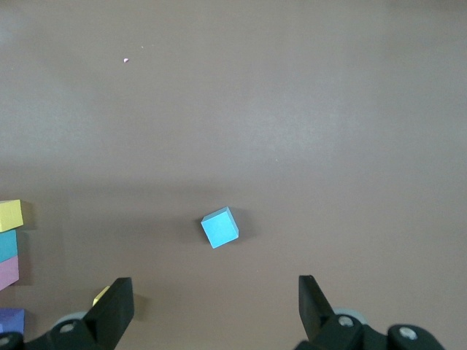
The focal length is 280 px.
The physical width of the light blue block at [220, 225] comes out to 63 millimeters.
